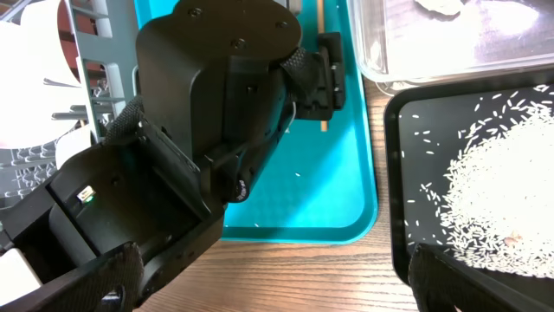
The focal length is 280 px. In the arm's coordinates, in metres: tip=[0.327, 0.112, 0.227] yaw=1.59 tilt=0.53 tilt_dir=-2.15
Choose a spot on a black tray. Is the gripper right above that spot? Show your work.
Black tray: pixel (445, 118)
Going straight down, the gripper lands at: (367, 162)
Offset right in the image ≈ 0.067 m
Offset up in the image ≈ 0.046 m
Image right, in the arm's axes = (cos(yaw), sin(yaw)) = (cos(1.59), sin(1.59)) = (-0.019, 1.000)
Image up, in the arm's axes = (-sin(yaw), cos(yaw)) = (-1.000, -0.019)
Move = offset right * image right + offset up * image up = 0.067 * (-0.019, 1.000) + 0.046 * (-1.000, -0.019) = (-0.047, 0.066) m
Target = tip + move = (0.327, 0.112) + (-0.047, 0.066) = (0.280, 0.178) m
Length of the move = sqrt((-0.047)^2 + 0.066^2) = 0.081 m
Lined up (within 0.02 m)? 0.081 >= 0.02, so no
